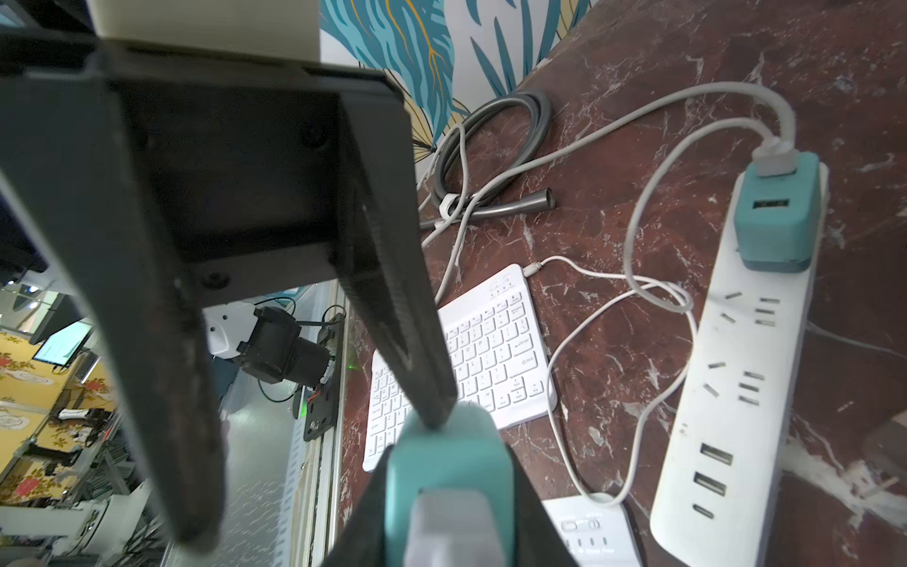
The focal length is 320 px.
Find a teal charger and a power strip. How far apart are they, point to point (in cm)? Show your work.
Teal charger: pixel (779, 203), depth ≈ 15.4 cm
Power strip: pixel (713, 511), depth ≈ 15.5 cm
Offset in the image plane ≈ 14.3 cm
Depth offset = 15.5 − 15.4 = 0.1 cm
Distance = √(offset in the image plane² + depth offset²) = √(14.3² + 0.1²) = 14.3 cm
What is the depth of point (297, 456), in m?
0.481
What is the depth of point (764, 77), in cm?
25.7
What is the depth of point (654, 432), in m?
0.205
